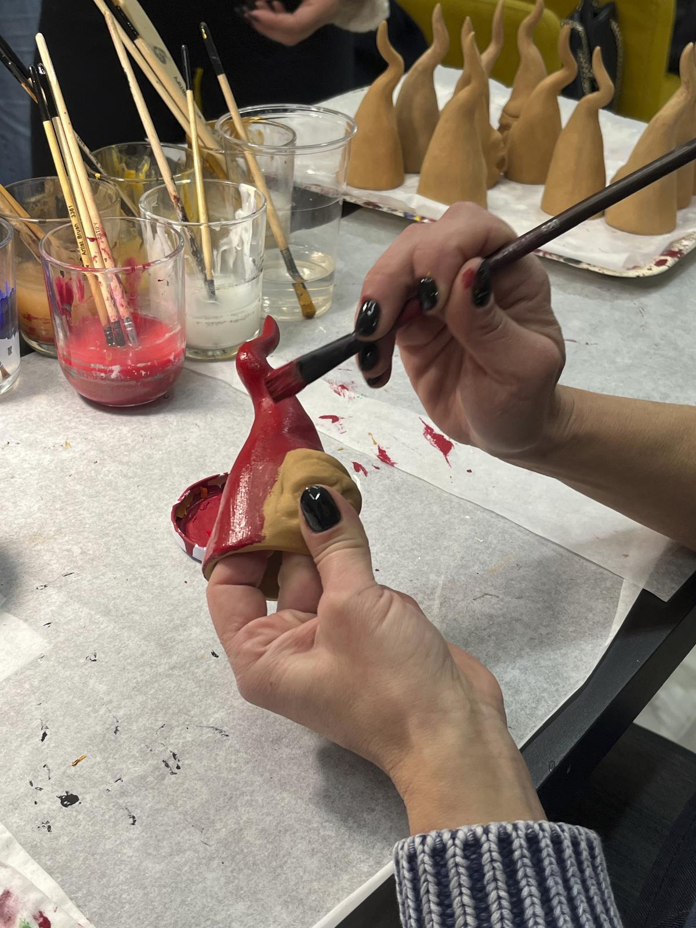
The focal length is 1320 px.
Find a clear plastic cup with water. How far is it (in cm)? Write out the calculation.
Pixel: (298, 197)
Endpoints: (292, 106), (300, 318)
Size in the image = √((300 - 292)² + (318 - 106)²) = 212 px
Actual size ≈ 12.5 cm
Distance from the camera = focal length · actual size / size in the image = 1320 · 12.5 / 212 = 77.8 cm
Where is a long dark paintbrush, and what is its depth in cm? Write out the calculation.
Pixel: (259, 178)
Endpoints: (203, 22), (309, 318)
Size in the image = √((309 - 203)² + (318 - 22)²) = 314 px
Actual size ≈ 17.9 cm
Distance from the camera = focal length · actual size / size in the image = 1320 · 17.9 / 314 = 75.2 cm
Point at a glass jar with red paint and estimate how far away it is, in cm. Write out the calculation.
Pixel: (118, 312)
Endpoints: (114, 219), (123, 405)
Size in the image = √((123 - 114)² + (405 - 219)²) = 186 px
Actual size ≈ 9.5 cm
Distance from the camera = focal length · actual size / size in the image = 1320 · 9.5 / 186 = 67.4 cm
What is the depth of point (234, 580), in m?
0.53
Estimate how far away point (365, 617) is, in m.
0.50
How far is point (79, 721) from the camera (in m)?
0.53
